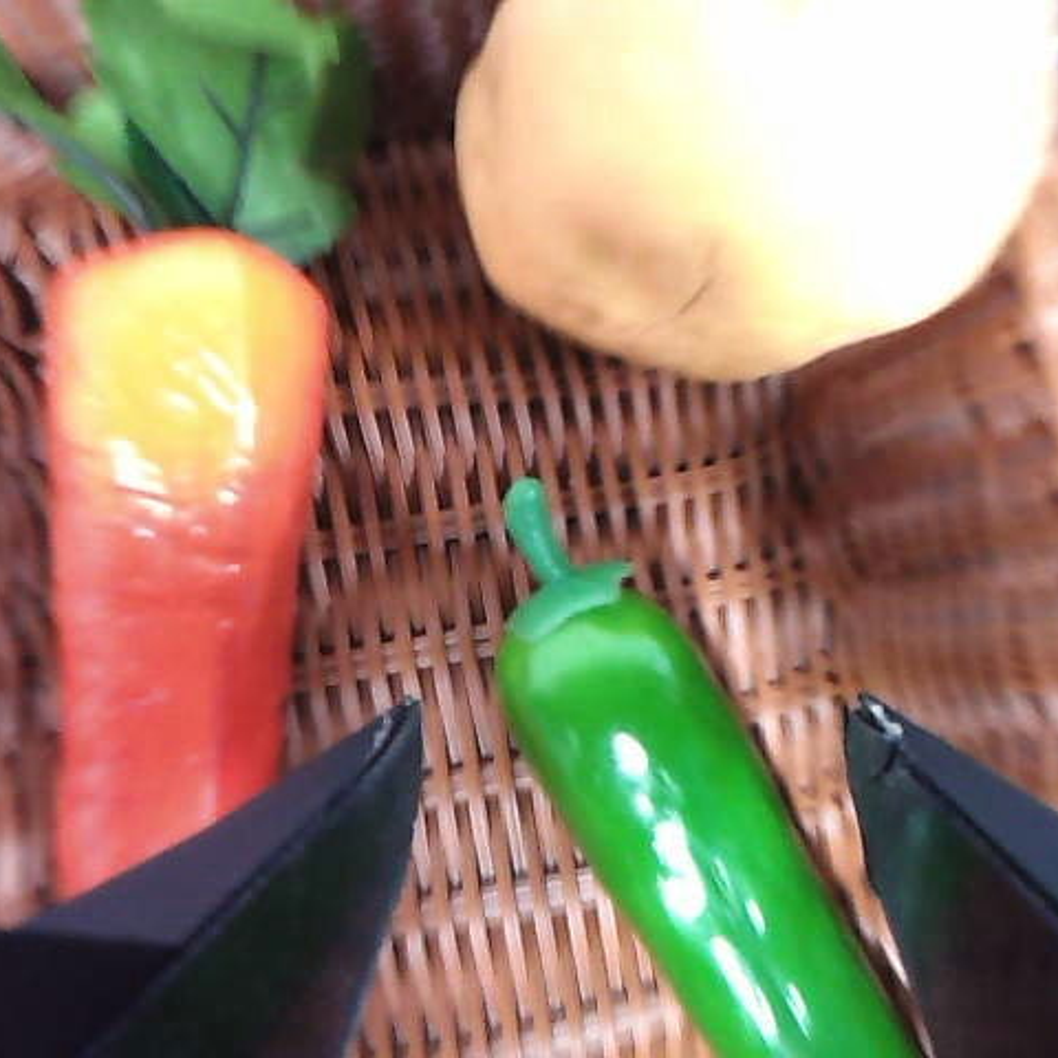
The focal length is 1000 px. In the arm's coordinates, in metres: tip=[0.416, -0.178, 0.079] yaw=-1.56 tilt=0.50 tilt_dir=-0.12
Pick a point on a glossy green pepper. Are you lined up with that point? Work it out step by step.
Glossy green pepper: pixel (677, 816)
Going straight down, the gripper lands at: (634, 754)
Error right in the image ≈ 0.007 m
Error up in the image ≈ -0.009 m
Image right, in the arm's axes = (cos(yaw), sin(yaw)) = (cos(-1.56), sin(-1.56)) = (0.011, -1.000)
Image up, in the arm's axes = (-sin(yaw), cos(yaw)) = (1.000, 0.011)
Move = error right * image right + error up * image up = 0.007 * (0.011, -1.000) + (-0.009) * (1.000, 0.011) = (-0.009, -0.007) m
New position = tip + move = (0.416, -0.178) + (-0.009, -0.007) = (0.407, -0.185) m
Distance to move = sqrt((-0.009)^2 + (-0.007)^2) = 0.011 m
Lined up (within 0.02 m)? 0.011 < 0.02, so yes
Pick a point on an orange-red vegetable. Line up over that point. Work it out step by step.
Orange-red vegetable: pixel (170, 530)
Going straight down, the gripper lands at: (634, 754)
Error right in the image ≈ -0.066 m
Error up in the image ≈ 0.033 m
Image right, in the arm's axes = (cos(yaw), sin(yaw)) = (cos(-1.56), sin(-1.56)) = (0.011, -1.000)
Image up, in the arm's axes = (-sin(yaw), cos(yaw)) = (1.000, 0.011)
Move = error right * image right + error up * image up = -0.066 * (0.011, -1.000) + 0.033 * (1.000, 0.011) = (0.032, 0.066) m
New position = tip + move = (0.416, -0.178) + (0.032, 0.066) = (0.448, -0.112) m
Distance to move = sqrt(0.032^2 + 0.066^2) = 0.073 m
Lined up before moving (within 0.02 m)? 0.073 >= 0.02, so no
